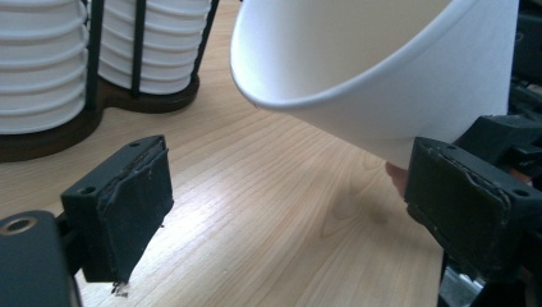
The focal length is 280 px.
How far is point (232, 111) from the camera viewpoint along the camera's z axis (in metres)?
0.290

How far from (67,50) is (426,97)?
0.183m

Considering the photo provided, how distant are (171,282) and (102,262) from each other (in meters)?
0.097

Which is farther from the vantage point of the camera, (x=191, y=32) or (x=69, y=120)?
(x=191, y=32)

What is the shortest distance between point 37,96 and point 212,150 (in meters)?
0.120

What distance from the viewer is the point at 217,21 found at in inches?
17.86

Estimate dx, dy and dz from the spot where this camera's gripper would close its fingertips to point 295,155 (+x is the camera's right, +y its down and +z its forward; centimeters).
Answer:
(1.6, 0.0, 17.0)

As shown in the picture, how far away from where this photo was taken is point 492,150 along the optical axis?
0.295ft

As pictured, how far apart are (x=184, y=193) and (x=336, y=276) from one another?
12.4 centimetres

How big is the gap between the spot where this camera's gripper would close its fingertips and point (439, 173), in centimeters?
5.1

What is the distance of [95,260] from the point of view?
6.7cm

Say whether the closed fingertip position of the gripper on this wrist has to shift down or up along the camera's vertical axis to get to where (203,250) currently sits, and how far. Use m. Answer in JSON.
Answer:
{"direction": "down", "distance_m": 0.058}

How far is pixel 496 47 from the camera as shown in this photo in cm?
8.3

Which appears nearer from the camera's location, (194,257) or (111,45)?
(194,257)

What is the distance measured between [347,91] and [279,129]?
0.738 feet

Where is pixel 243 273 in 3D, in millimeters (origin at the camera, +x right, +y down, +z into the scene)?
(-17, 74, 173)

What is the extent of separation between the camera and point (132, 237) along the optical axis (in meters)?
0.075

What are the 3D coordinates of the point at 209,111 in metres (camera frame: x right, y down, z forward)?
(-0.061, -0.041, 0.274)

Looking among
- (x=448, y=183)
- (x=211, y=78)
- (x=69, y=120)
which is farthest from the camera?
(x=211, y=78)

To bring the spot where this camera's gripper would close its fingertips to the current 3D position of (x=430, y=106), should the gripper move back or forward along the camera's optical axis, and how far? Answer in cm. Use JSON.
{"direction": "back", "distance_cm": 2.5}

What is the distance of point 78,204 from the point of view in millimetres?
62

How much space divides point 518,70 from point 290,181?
17.3 centimetres

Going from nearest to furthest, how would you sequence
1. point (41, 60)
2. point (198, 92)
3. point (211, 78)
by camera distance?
1. point (41, 60)
2. point (198, 92)
3. point (211, 78)

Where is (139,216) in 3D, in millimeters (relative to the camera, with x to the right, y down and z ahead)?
(-37, 18, 79)

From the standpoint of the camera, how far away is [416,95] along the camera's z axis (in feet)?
0.265

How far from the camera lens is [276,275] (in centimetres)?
18.1

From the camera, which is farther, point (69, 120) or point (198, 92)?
point (198, 92)
